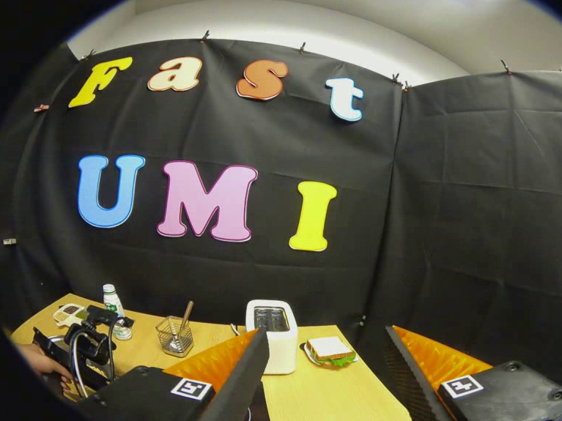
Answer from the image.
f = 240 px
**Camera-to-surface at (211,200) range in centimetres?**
roughly 88.2cm

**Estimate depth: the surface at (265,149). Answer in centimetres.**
roughly 92.8cm

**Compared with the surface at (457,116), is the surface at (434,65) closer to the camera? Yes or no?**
no

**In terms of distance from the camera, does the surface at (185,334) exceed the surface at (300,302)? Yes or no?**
no

